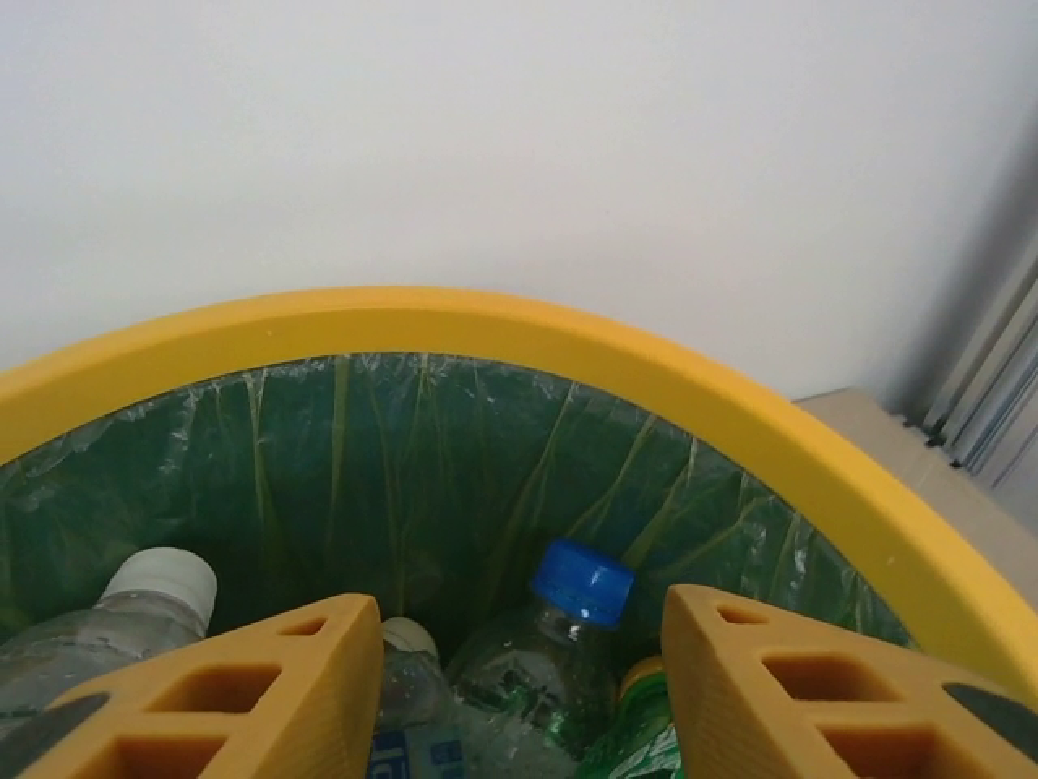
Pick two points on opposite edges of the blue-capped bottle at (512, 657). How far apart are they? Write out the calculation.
Physical size ≈ 4.9 cm
Edge pixels: (459, 649), (610, 672)
Size in the image = √((610 − 459)² + (672 − 649)²) = 153 px
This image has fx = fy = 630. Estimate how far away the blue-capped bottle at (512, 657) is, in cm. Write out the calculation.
Distance from the camera = focal length × physical size ÷ size in the image = 630 × 4.9 ÷ 153 = 20.2 cm
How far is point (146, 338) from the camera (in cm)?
18.0
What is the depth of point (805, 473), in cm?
15.6
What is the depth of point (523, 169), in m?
0.399
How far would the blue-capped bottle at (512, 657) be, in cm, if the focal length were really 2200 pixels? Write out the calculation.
Distance from the camera = focal length × physical size ÷ size in the image = 2200 × 4.9 ÷ 153 = 70.5 cm
